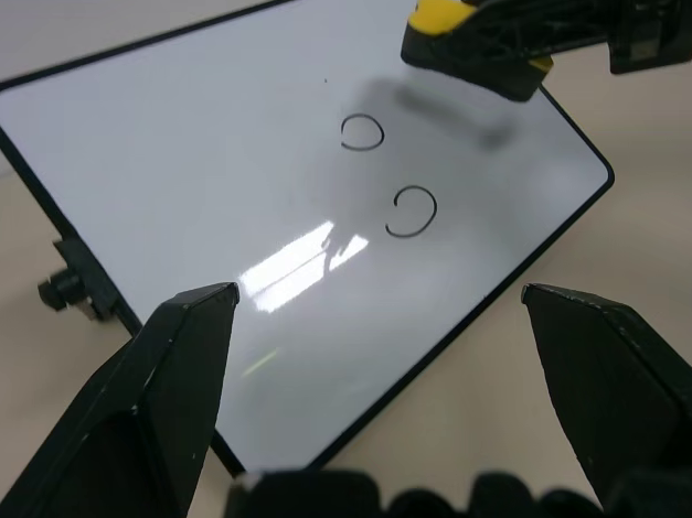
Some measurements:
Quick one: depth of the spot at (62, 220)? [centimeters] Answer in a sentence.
Relative to the camera, the spot at (62, 220) sits at a depth of 16.2 centimeters.

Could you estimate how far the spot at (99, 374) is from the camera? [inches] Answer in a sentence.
In this image, the depth of the spot at (99, 374) is roughly 2.5 inches.

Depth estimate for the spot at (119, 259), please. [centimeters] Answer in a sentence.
Measured from the camera, the spot at (119, 259) is 16.3 centimeters away.

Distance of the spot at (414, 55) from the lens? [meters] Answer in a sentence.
Relative to the camera, the spot at (414, 55) sits at a depth of 0.188 meters.

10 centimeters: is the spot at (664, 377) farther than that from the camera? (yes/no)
no

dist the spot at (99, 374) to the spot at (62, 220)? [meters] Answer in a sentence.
The segment joining the spot at (99, 374) and the spot at (62, 220) has a length of 0.123 meters.

